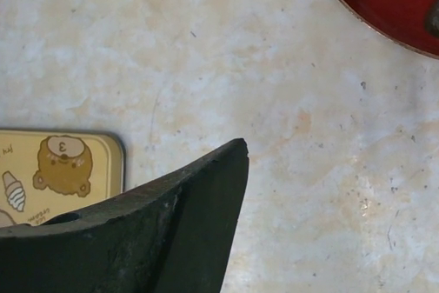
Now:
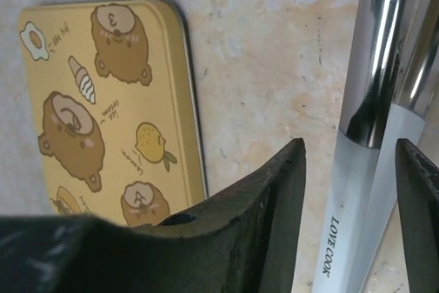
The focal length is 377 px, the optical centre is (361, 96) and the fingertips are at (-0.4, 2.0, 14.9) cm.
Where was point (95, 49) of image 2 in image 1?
[36, 168]
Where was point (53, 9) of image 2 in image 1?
[0, 133]
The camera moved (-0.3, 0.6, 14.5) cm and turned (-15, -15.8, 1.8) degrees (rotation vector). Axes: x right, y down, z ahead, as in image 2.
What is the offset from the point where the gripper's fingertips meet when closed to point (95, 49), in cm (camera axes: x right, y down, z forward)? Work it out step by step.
Match in image 1: (36, 168)
Lens distortion: small
Without the rotation = (36, 168) rotated by (15, 15.8, -1.8) degrees = (189, 71)
Shift in x = 189 - 95 = 94 px
Pixels from centre = 189 - 361 = -172 px
Depth = (focal length * move right - pixels from centre * move ahead) / shift = (377 * (-0.3) - (-172) * 14.5) / 94 = (-113.1 - (-2494)) / 94 = 2380.9 / 94 = 25.3 cm
Right of the camera ≈ -18.1 cm
Down from the camera ≈ -3.2 cm
From the fingertips = (right, down, depth) - fingertips = (-18.1, -3.2, 25.3) - (-0.4, 2.0, 14.9) = (-17.7, -5.2, 10.4) cm
Between the fingers? no
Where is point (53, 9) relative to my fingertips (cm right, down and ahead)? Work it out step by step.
Match in image 1: (0, 133)
Lens distortion: small
Without the rotation = (0, 133) rotated by (15, 15.8, -1.8) degrees = (159, 43)
Shift in x = 159 - 53 = 106 px
Pixels from centre = 159 - 361 = -202 px
Depth = (focal length * move right - pixels from centre * move ahead) / shift = (377 * (-0.3) - (-202) * 14.5) / 106 = (-113.1 - (-2929)) / 106 = 2815.9 / 106 = 26.6 cm
Right of the camera ≈ -22.0 cm
Down from the camera ≈ -6.3 cm
From the fingertips = (right, down, depth) - fingertips = (-22.0, -6.3, 26.6) - (-0.4, 2.0, 14.9) = (-21.6, -8.3, 11.7) cm
Between the fingers? no
